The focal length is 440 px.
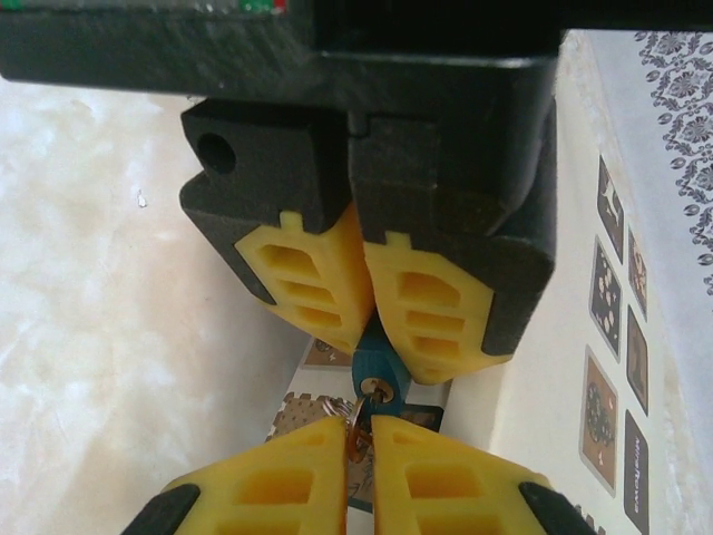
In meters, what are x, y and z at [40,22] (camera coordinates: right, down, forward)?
(-0.037, -0.029, 0.051)

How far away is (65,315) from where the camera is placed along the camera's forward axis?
15.1cm

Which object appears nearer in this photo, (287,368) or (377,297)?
(377,297)

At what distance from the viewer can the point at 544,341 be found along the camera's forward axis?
133mm

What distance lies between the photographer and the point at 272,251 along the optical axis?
0.254 ft

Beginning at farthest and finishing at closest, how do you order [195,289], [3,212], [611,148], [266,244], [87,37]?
[611,148], [195,289], [3,212], [266,244], [87,37]

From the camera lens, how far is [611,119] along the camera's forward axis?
0.536m

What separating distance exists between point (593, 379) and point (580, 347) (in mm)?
15

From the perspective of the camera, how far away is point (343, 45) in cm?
4.3

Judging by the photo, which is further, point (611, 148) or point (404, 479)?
point (611, 148)

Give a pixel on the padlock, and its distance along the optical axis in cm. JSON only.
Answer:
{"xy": [377, 368], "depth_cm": 9.7}

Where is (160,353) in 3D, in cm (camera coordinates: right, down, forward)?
(-7.5, 3.1, 16.7)

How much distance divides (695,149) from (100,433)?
2.070 feet

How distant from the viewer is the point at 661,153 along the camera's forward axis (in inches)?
20.86

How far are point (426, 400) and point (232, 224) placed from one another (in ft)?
0.234

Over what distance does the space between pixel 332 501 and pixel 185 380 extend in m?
0.127

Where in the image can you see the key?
(354,443)

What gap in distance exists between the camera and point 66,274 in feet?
0.507

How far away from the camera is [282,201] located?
0.204 ft
